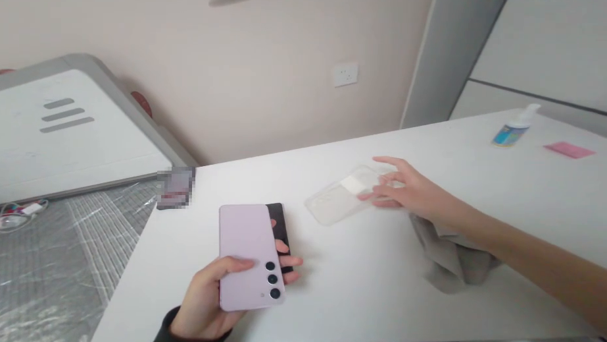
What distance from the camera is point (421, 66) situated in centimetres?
80.2

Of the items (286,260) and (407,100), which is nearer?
(286,260)

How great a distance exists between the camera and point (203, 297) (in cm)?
19.8

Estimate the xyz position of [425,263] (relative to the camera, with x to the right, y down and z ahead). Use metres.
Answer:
(0.153, 0.160, 0.331)

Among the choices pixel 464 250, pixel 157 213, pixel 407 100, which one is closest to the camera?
pixel 464 250

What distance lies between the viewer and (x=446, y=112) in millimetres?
857

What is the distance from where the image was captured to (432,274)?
322mm

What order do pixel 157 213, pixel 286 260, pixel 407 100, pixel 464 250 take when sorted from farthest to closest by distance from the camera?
1. pixel 407 100
2. pixel 157 213
3. pixel 464 250
4. pixel 286 260

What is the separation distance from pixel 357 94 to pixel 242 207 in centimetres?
84.0

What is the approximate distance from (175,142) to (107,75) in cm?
35.6

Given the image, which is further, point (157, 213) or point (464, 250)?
point (157, 213)

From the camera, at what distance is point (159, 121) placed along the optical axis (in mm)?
713

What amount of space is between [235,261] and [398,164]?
29.1 centimetres

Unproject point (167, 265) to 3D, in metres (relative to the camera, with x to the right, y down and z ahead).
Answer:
(-0.240, 0.221, 0.344)

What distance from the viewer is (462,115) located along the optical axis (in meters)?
0.814

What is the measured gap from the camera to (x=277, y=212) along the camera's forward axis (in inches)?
15.90

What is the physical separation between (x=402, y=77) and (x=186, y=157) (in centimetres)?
95.7

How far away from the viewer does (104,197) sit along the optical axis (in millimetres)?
743

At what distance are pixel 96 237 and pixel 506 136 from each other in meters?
1.129

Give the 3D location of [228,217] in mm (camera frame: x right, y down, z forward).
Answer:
(-100, 82, 270)

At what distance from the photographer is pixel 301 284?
315 millimetres

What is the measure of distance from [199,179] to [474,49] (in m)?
0.902
